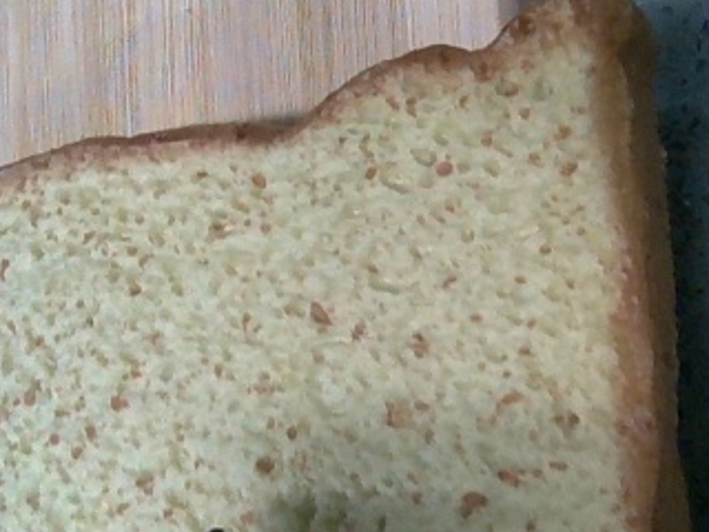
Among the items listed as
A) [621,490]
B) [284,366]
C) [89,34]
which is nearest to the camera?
[621,490]

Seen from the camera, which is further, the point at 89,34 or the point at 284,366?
the point at 89,34

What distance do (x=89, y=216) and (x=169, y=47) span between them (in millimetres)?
35

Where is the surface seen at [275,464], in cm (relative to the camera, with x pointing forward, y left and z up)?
(10.6, 0.9, -2.4)

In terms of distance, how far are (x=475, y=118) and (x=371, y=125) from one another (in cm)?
1.3

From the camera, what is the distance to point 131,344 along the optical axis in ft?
0.393

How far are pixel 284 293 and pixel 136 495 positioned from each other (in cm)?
3.5

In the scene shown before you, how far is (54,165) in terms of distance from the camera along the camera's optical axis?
131 mm

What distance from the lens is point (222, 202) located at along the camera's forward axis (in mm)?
114

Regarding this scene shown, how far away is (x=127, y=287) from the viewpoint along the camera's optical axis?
0.397 ft

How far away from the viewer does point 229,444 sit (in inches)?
4.34

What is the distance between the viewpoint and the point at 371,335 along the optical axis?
10.1 cm

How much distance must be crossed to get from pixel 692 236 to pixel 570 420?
39 mm

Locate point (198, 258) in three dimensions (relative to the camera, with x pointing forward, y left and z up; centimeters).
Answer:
(11.5, 1.9, 0.1)

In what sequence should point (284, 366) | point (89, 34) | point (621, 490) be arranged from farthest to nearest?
1. point (89, 34)
2. point (284, 366)
3. point (621, 490)

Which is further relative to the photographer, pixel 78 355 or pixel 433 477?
pixel 78 355

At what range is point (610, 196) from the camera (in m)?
0.088

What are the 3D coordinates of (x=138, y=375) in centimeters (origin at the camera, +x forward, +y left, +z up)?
(11.9, 2.8, -1.5)

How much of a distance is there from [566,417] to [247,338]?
1.64 inches

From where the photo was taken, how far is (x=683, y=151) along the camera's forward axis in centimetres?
11.5

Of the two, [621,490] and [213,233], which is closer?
[621,490]

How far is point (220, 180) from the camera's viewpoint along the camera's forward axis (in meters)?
0.115
